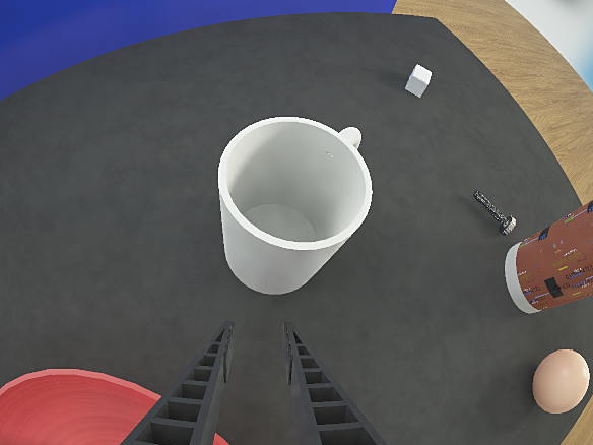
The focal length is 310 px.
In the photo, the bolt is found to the right of the gripper.
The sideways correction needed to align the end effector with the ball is 24 cm to the right.
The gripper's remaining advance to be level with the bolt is 7 cm.
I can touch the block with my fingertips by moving 17 cm to the right, 20 cm up and 13 cm forward.
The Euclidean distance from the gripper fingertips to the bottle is 23 cm.
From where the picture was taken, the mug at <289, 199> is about 21 cm away.
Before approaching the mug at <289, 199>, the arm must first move 2 cm to the right and 7 cm up.
